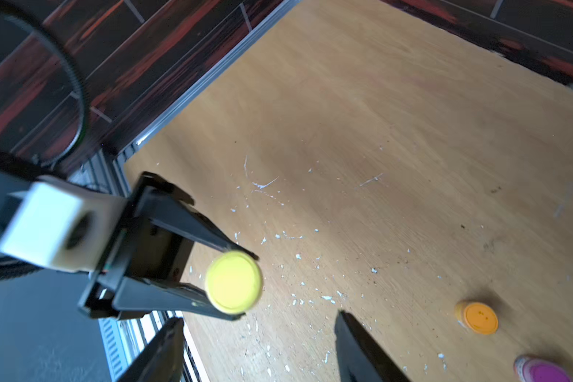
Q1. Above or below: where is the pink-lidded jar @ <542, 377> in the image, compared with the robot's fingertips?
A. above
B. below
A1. B

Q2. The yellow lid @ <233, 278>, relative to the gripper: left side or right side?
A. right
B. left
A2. B

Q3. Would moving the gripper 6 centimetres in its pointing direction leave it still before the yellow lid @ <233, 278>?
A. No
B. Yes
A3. A

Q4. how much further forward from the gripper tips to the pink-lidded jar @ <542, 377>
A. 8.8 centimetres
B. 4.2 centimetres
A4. A

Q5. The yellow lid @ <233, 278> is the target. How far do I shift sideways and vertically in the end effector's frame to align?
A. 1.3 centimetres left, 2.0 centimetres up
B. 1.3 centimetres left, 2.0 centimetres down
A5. B

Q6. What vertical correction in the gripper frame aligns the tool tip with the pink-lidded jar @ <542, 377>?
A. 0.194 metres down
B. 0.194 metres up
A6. A

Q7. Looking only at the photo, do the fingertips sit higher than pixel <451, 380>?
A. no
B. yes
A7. B

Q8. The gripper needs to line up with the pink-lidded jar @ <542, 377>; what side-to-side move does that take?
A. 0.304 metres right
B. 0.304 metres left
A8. A

